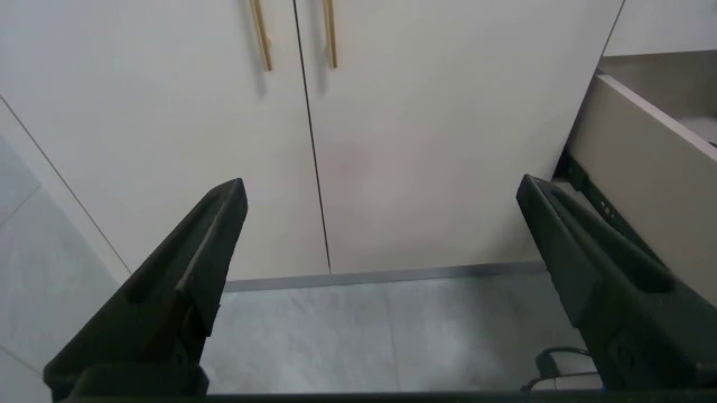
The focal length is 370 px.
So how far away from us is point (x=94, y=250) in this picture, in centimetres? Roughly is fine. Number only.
65

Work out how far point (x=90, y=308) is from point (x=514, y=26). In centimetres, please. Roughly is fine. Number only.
80

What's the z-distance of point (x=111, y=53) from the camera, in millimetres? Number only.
431

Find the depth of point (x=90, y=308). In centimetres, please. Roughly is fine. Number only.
63

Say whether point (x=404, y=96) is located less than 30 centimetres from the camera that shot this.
no

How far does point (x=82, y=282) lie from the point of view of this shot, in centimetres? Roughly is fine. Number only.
62

